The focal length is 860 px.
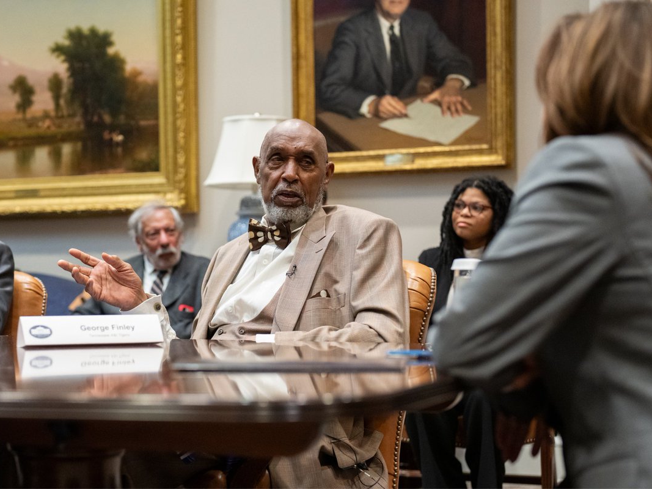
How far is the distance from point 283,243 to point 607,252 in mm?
1975

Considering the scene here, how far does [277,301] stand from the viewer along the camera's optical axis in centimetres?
292

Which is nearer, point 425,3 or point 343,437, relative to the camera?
point 343,437

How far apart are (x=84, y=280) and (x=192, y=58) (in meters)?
3.58

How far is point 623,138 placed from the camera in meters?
1.36

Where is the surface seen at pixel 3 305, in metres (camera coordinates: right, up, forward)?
(-1.34, -0.25, 3.56)

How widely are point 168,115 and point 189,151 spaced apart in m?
0.29

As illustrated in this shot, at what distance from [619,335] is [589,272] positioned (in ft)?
0.36

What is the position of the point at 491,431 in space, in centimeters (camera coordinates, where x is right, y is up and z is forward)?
(82, -92, 422)

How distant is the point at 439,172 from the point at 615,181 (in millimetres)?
4195

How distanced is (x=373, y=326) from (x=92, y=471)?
3.64ft

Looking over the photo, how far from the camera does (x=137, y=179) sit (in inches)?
240

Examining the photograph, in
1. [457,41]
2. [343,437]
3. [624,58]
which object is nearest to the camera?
[624,58]

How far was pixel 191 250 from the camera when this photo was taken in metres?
6.07

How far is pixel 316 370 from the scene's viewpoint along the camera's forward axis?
5.23 ft

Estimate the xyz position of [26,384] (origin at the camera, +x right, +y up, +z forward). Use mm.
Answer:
(-555, -260, 1588)

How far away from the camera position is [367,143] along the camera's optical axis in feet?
18.2

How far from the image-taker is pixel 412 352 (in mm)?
1887

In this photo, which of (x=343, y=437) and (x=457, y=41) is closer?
(x=343, y=437)

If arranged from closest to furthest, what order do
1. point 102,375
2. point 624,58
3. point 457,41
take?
point 624,58
point 102,375
point 457,41

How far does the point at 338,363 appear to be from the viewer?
1.67m

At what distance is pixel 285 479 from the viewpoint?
2254 mm

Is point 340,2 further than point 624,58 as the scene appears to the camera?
Yes
